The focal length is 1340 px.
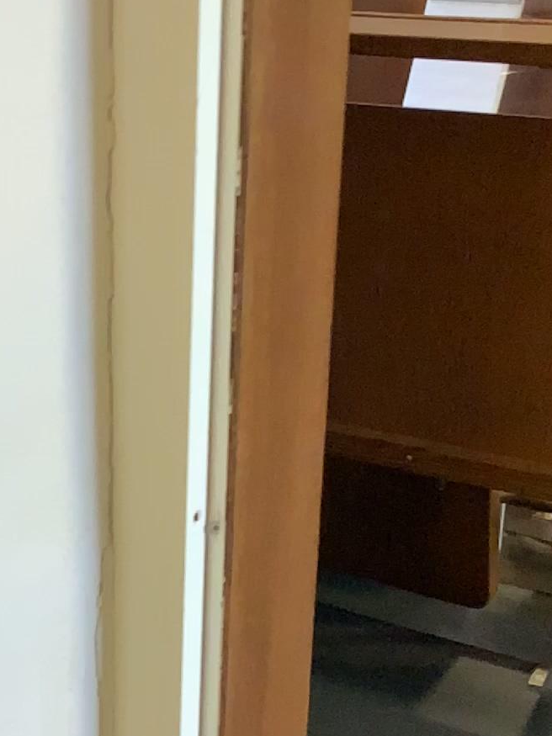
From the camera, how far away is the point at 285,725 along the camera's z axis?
33.1 inches

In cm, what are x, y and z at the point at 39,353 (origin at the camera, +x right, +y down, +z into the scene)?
(-12, -1, 68)

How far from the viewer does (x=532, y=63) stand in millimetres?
1431

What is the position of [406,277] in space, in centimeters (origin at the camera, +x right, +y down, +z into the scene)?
(16, -11, 165)

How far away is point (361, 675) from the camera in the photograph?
1.66 metres

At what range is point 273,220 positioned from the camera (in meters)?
0.73

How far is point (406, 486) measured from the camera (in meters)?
1.88

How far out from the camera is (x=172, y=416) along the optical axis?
700 mm

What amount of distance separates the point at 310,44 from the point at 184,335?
164 millimetres

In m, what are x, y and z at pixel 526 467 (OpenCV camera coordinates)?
(0.30, 0.12, 1.63)

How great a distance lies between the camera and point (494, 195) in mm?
1559

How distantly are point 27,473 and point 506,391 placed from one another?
3.35 feet

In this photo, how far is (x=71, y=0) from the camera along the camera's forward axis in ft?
2.14

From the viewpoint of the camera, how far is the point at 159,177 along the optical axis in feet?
2.20
